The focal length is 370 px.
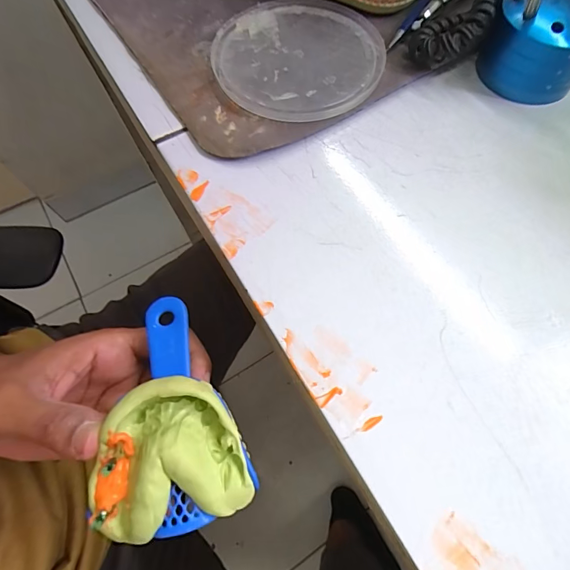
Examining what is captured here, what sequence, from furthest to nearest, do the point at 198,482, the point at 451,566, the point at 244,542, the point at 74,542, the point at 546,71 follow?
the point at 244,542, the point at 74,542, the point at 546,71, the point at 198,482, the point at 451,566

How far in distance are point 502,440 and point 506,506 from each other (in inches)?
0.88

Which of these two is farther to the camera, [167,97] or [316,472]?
[316,472]

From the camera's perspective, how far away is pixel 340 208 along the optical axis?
0.189 metres

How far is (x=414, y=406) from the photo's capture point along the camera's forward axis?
0.152 meters

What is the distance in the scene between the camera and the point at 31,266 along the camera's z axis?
0.405m

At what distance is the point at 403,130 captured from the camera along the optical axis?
8.06 inches

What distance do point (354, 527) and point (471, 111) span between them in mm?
732

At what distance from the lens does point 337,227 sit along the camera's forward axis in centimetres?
18.5

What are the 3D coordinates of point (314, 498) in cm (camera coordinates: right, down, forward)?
(6.7, 46.1, 83.2)

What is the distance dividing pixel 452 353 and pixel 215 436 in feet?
0.375

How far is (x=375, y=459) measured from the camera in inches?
5.80

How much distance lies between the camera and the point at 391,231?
0.597 feet

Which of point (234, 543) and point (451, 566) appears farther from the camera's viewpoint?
point (234, 543)

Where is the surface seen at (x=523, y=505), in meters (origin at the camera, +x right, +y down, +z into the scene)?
(0.089, 0.082, 0.137)

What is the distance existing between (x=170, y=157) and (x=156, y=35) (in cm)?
10.2

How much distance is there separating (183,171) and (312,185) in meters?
0.071

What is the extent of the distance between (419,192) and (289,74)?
108mm

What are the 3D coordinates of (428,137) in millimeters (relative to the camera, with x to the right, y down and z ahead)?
(83, -85, 203)

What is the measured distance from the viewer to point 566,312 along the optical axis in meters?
0.160

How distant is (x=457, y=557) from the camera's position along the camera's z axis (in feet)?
0.438

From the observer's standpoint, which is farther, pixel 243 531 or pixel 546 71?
pixel 243 531

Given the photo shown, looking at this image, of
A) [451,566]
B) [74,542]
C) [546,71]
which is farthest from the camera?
[74,542]
